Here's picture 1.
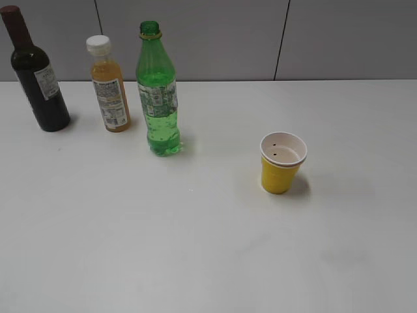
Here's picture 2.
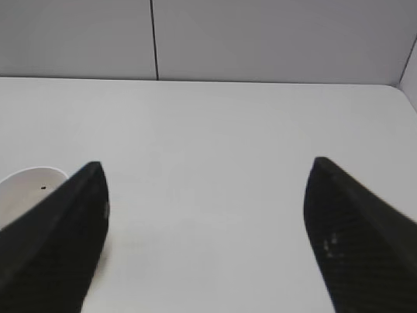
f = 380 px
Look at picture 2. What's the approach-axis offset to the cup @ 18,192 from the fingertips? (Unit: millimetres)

~187 mm.

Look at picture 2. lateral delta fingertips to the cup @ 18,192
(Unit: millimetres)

168 mm left.

